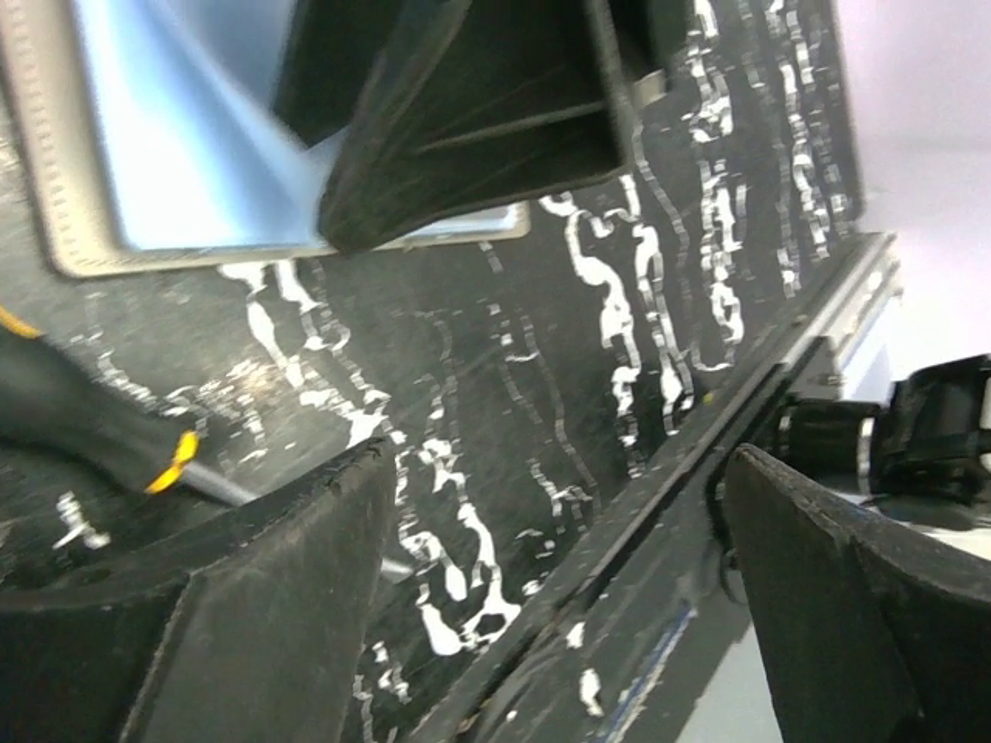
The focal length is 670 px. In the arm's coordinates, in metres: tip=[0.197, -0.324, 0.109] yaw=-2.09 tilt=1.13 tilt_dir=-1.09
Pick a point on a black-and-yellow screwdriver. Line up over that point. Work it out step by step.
Black-and-yellow screwdriver: pixel (8, 387)
Going straight down, the gripper lands at: (329, 430)
Error right in the picture ≈ -0.085 m
Error up in the picture ≈ 0.015 m
Picture right, in the arm's axes = (cos(yaw), sin(yaw)) = (cos(-2.09), sin(-2.09)) = (-0.496, -0.868)
Picture up, in the arm's axes = (-sin(yaw), cos(yaw)) = (0.868, -0.496)
Move = error right × picture right + error up × picture up = -0.085 × (-0.496, -0.868) + 0.015 × (0.868, -0.496) = (0.055, 0.066) m
Target = tip + move = (0.197, -0.324) + (0.055, 0.066) = (0.252, -0.258) m
Length of the move = √(0.055² + 0.066²) = 0.086 m
Already lined up (within 0.02 m)? 0.086 ≥ 0.02, so no
